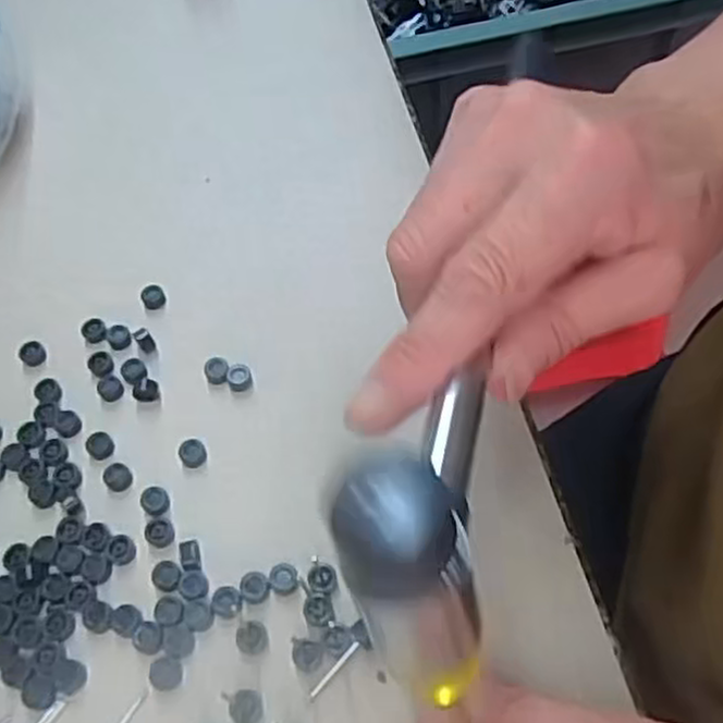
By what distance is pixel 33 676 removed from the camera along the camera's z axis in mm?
252

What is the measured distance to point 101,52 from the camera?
1.335 feet

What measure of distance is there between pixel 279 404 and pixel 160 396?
4.5 cm

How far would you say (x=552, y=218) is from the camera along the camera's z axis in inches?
7.38

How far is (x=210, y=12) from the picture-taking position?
41.6 cm

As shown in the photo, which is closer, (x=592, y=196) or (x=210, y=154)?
(x=592, y=196)

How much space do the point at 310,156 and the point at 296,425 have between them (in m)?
0.14

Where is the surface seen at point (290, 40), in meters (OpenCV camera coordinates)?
(-0.037, -0.169, 0.402)

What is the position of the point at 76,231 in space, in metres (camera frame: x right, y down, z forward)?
(-0.124, -0.058, 0.346)

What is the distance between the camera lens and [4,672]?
0.25 metres

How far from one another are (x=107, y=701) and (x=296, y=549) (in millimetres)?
69

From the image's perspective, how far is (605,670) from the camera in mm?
242

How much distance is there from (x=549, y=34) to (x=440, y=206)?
14.17 inches

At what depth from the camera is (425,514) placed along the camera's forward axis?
0.487 ft

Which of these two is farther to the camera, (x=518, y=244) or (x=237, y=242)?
(x=237, y=242)

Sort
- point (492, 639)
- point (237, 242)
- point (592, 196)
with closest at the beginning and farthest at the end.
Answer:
point (592, 196) < point (492, 639) < point (237, 242)

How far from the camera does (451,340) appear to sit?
192 mm

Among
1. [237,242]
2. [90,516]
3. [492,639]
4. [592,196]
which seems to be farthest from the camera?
[237,242]

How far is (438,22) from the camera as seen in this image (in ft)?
1.93

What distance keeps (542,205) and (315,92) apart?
223 millimetres

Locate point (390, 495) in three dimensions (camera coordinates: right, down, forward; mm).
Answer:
(5, 24, 148)

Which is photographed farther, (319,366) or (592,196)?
(319,366)

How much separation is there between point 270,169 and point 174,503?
0.16 m
